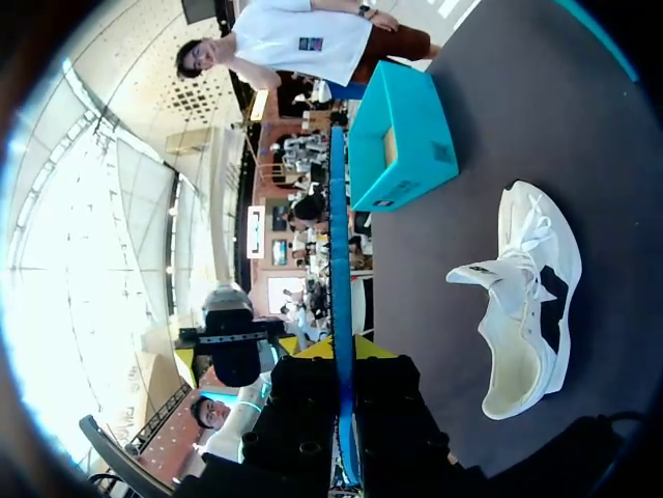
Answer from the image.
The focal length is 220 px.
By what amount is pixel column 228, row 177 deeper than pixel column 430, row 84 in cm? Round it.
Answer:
559 centimetres
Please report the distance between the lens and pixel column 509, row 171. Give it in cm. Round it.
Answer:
25 centimetres
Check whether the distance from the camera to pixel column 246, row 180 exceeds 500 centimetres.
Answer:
Yes
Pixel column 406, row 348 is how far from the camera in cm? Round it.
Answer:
62 centimetres
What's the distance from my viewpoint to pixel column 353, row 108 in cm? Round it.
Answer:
404 centimetres
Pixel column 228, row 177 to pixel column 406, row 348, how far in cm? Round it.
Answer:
720 centimetres
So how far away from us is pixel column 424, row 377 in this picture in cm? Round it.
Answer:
50 centimetres
